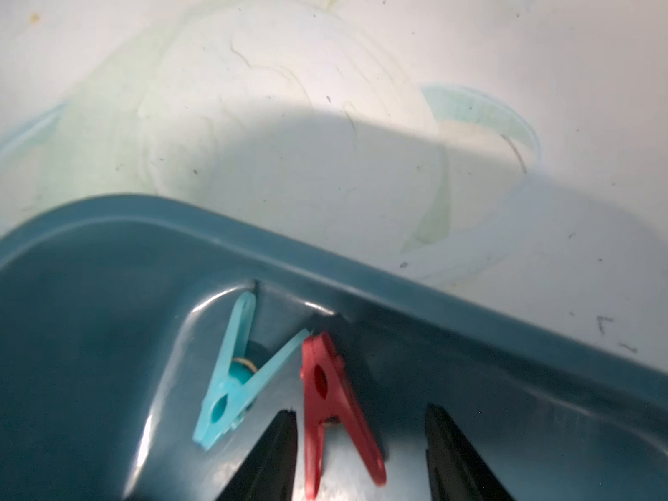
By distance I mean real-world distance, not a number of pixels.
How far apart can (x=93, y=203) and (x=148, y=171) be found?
86 millimetres

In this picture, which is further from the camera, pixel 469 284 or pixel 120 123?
pixel 120 123

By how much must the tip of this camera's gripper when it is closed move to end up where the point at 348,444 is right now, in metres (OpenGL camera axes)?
(-0.001, -0.019, -0.018)

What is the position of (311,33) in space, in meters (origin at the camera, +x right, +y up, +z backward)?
(-0.010, 0.097, -0.139)

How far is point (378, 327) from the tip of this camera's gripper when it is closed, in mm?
35

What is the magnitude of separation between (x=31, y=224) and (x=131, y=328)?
5.0 cm

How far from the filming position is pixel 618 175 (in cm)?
11.0

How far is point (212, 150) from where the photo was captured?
0.140 meters

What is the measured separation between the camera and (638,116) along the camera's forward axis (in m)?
0.112

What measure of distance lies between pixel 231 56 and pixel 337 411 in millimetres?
158

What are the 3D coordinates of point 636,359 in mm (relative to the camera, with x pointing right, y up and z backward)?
(121, -40, -102)

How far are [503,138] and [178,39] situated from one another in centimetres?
16.3

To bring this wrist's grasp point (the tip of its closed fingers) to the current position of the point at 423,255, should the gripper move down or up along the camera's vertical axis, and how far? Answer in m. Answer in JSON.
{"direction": "up", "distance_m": 0.051}

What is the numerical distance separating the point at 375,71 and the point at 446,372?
12.8 centimetres

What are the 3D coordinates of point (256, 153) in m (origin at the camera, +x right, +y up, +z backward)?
(-0.036, 0.042, -0.137)

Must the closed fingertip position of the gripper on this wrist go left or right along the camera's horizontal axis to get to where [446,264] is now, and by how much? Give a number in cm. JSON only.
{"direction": "right", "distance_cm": 4.1}

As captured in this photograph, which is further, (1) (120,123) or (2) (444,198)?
(1) (120,123)

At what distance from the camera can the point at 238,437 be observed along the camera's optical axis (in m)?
0.119

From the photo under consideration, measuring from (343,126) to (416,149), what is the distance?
3.5 centimetres

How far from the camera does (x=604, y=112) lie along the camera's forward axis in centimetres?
11.4

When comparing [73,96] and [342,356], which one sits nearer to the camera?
[342,356]

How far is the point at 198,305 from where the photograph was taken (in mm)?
124

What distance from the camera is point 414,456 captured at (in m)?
0.108

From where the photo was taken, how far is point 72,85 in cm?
15.6

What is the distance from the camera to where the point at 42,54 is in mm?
161
